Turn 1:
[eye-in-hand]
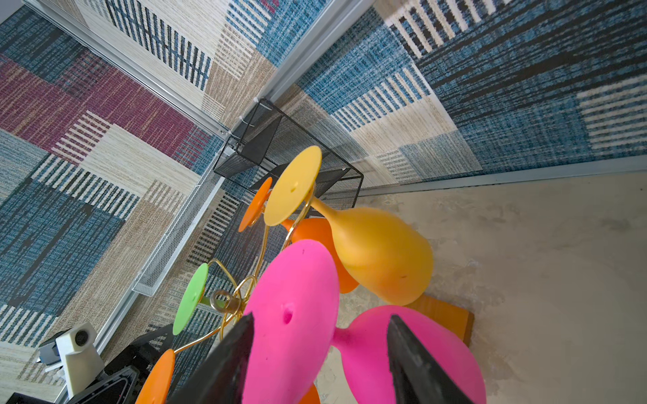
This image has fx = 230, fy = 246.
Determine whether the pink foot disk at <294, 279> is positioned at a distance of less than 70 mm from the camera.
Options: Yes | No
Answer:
No
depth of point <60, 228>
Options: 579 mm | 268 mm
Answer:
579 mm
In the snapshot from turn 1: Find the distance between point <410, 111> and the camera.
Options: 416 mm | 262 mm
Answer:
416 mm
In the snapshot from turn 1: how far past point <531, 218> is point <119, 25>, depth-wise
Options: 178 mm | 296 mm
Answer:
178 mm
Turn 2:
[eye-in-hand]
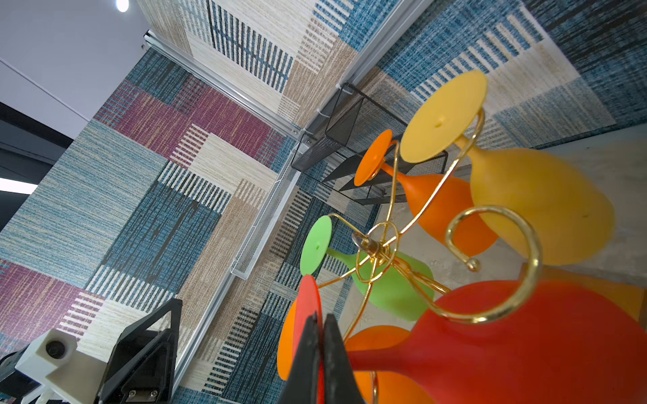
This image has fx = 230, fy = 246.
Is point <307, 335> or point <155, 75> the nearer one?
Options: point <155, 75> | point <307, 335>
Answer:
point <307, 335>
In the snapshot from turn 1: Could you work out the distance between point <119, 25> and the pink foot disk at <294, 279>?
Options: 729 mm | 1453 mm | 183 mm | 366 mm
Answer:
729 mm
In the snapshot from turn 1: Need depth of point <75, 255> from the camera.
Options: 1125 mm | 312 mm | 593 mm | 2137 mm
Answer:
593 mm
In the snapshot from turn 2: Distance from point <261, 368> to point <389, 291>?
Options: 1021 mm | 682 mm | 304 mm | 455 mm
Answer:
682 mm
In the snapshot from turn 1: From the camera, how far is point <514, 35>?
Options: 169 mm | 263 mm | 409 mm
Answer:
263 mm
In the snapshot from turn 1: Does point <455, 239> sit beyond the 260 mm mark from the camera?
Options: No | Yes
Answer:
Yes
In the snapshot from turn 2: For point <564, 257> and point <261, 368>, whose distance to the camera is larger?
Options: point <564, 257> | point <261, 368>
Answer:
point <261, 368>
